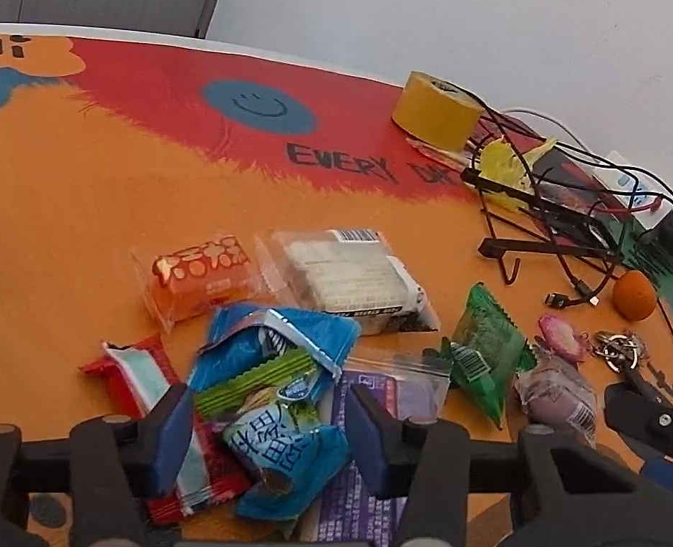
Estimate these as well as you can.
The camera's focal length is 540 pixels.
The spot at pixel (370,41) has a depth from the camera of 1.132 m.
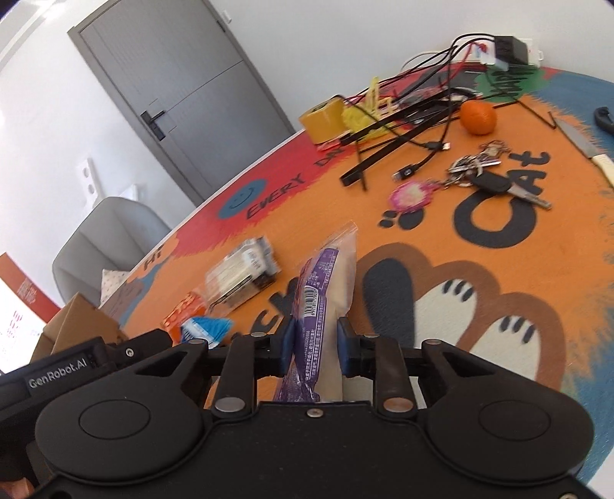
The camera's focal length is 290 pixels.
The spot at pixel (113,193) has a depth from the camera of 1.516 m.
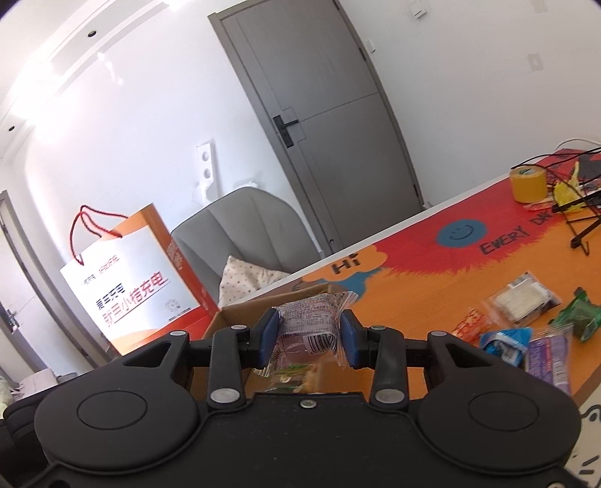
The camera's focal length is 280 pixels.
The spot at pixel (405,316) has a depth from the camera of 0.337 m.
